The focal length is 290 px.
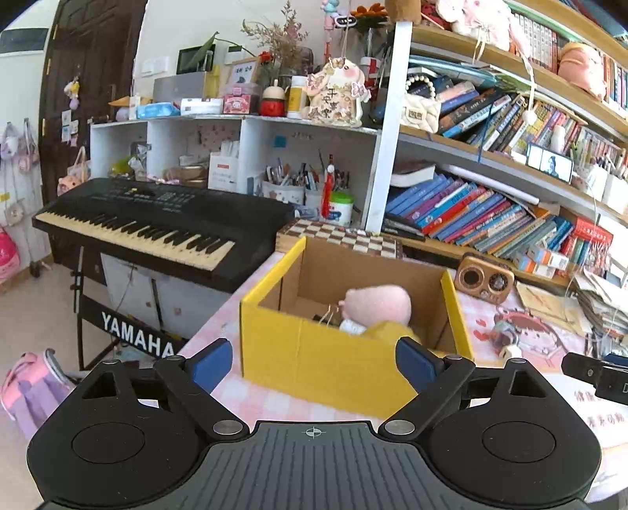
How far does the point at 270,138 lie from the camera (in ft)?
3.16

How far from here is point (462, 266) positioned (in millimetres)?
599

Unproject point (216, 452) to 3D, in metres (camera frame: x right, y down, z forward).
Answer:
(-0.021, 0.038, 0.050)

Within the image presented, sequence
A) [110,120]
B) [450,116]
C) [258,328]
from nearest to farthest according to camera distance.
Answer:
[258,328] → [450,116] → [110,120]

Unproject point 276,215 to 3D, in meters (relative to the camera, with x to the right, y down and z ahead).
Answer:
(-0.099, -0.142, 0.731)

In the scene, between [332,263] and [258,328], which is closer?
[258,328]

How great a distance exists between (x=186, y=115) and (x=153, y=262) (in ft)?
1.78

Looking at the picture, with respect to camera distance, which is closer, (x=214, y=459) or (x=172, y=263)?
(x=214, y=459)

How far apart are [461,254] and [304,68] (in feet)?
2.34

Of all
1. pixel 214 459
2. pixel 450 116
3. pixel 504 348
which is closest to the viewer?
pixel 214 459

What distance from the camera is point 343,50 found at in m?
0.72

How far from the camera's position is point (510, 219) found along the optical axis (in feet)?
2.35

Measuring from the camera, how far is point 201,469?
0.04 meters

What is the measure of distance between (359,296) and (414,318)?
119 mm

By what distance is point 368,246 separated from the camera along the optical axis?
0.66 meters

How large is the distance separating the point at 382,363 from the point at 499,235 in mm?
710

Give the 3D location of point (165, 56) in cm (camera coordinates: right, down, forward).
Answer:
(-67.1, -96.3, 91.7)

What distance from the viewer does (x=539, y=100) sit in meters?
0.54

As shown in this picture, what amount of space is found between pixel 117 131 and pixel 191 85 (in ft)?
1.45

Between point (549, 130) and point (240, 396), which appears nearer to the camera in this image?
point (240, 396)

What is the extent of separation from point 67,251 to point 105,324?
4.421 feet

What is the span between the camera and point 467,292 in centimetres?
60.6

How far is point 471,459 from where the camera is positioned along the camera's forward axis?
4.5 centimetres
